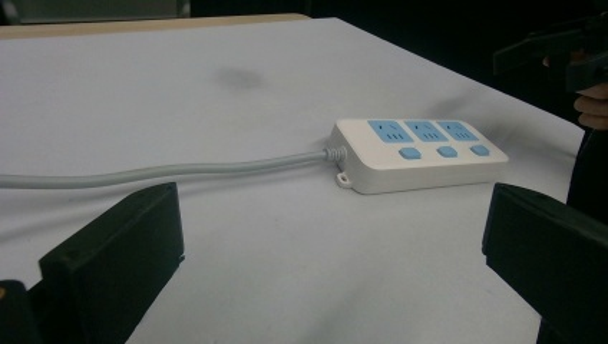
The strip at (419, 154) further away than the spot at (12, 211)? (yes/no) Yes.
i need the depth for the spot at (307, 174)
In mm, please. 260 millimetres.
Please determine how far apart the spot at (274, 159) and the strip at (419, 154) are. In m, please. 0.122 metres.
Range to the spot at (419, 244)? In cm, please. 22.6 centimetres.
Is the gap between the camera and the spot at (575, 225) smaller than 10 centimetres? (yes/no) Yes.
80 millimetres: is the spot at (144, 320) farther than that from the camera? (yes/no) Yes.
